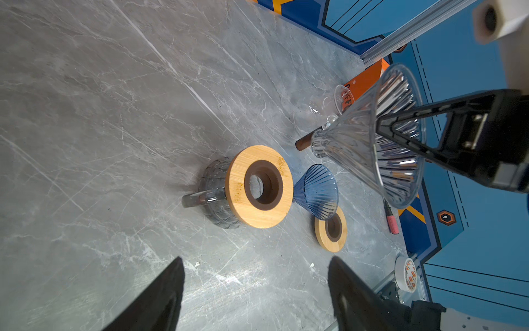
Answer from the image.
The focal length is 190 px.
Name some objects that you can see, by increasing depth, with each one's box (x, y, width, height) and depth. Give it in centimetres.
- wooden ring lid: [225, 145, 68, 83]; 23.2 cm
- clear glass cup: [293, 164, 46, 57]; 38.6 cm
- wooden ring lid: [315, 207, 32, 45]; 42.4 cm
- clear glass cup: [293, 85, 61, 51]; 52.2 cm
- orange box: [342, 59, 48, 51]; 54.4 cm
- red marker: [384, 199, 15, 35]; 59.5 cm

